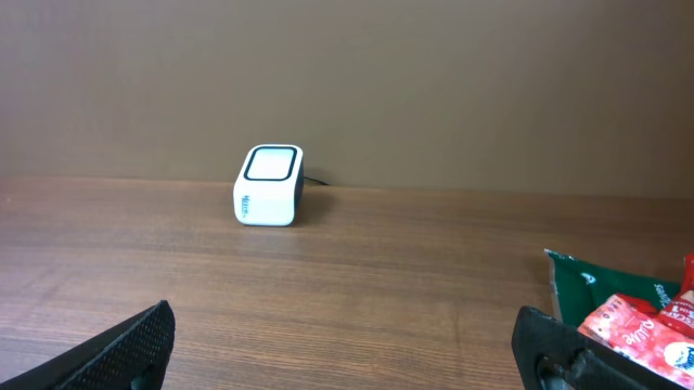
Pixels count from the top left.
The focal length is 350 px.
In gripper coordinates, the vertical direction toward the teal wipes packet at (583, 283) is down.
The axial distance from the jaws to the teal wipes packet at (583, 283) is 23 centimetres.
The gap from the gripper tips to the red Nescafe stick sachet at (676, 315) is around 38 centimetres.
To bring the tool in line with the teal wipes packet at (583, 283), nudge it right.
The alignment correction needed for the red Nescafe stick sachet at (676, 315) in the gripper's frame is 30 centimetres to the right and 16 centimetres down.
